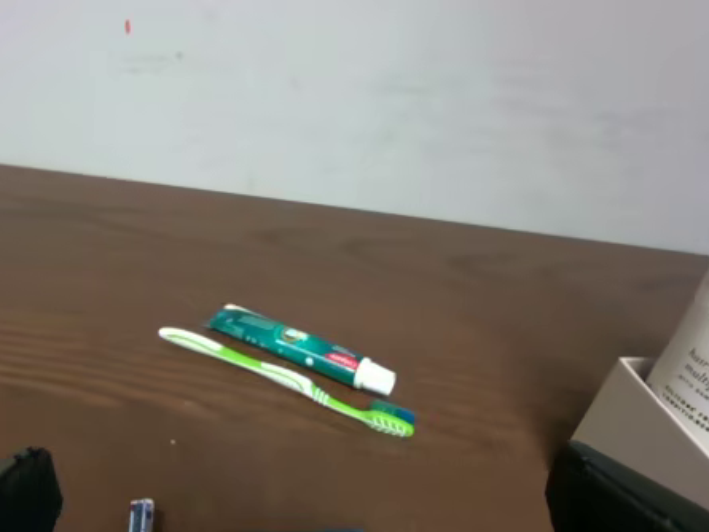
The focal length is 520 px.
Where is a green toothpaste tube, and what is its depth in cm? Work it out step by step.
Location: (309, 351)
Endpoints: (216, 313), (393, 386)
Span in the image = √((393 - 216)² + (386 - 313)²) = 191 px
True span ≈ 14.2 cm
Distance from the camera = focal length · true span / span in the image = 520 · 14.2 / 191 = 38.7 cm
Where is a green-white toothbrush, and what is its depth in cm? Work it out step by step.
Location: (387, 416)
Endpoints: (161, 336), (412, 427)
Span in the image = √((412 - 161)² + (427 - 336)²) = 267 px
True span ≈ 18.2 cm
Distance from the camera = focal length · true span / span in the image = 520 · 18.2 / 267 = 35.4 cm
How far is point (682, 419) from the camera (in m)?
0.250
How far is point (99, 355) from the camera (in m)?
0.354
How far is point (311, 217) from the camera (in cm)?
58.4
